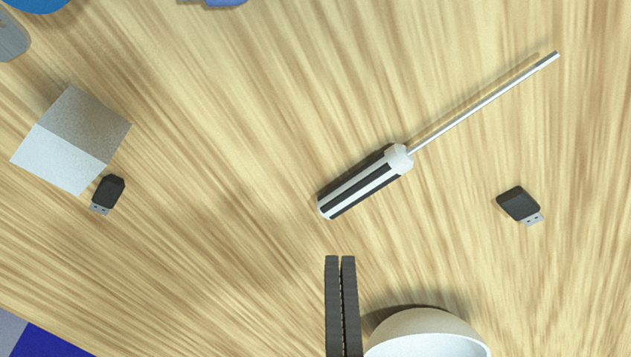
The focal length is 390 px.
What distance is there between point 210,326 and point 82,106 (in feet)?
0.885

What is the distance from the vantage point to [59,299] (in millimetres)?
363

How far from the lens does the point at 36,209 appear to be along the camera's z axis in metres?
0.273

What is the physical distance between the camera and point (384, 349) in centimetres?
38.6

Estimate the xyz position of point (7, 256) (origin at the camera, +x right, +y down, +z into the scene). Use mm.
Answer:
(-250, 63, 315)

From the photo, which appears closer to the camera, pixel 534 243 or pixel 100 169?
pixel 100 169

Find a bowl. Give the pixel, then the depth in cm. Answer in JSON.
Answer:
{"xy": [425, 344], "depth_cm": 39.3}

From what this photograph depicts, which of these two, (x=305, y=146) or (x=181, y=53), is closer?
(x=181, y=53)

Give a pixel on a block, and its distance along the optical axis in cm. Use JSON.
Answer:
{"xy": [72, 141], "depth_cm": 18.7}

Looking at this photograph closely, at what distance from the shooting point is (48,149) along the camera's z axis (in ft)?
0.618

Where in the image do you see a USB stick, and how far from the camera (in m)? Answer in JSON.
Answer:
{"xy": [107, 194], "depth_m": 0.247}

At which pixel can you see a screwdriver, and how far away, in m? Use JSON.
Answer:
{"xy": [402, 156], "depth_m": 0.213}

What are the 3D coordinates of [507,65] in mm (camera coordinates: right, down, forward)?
(94, -56, 190)

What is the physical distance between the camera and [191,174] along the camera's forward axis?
0.246 meters

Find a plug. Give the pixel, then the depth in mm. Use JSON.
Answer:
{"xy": [520, 206], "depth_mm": 249}

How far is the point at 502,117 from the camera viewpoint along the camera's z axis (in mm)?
211

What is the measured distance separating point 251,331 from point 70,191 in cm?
25.3

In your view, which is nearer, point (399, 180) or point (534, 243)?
point (399, 180)

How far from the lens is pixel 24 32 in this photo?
0.182 m

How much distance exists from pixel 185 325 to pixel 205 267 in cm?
11.4

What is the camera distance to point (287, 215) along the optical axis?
0.272 meters

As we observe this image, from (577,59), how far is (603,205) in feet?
0.401
